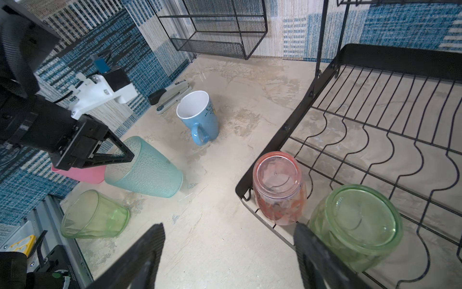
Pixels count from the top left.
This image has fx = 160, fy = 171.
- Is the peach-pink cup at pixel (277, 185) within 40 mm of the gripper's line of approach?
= no
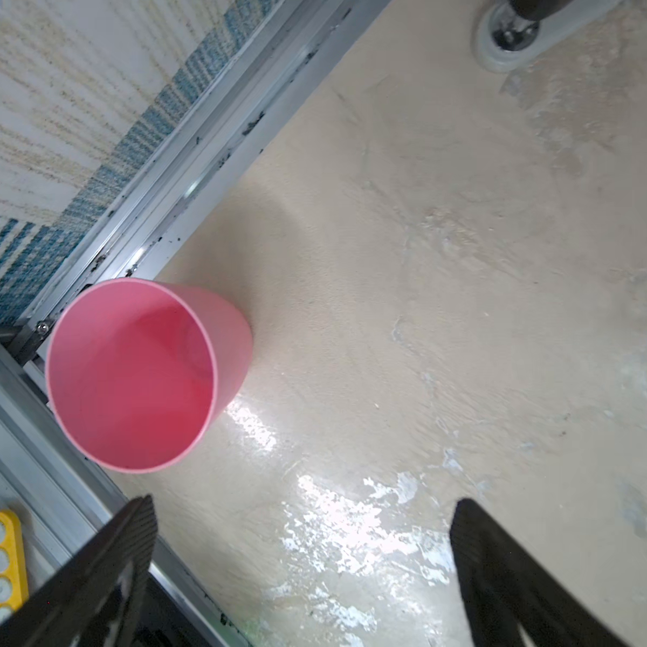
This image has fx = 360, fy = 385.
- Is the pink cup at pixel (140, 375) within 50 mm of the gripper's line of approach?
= no
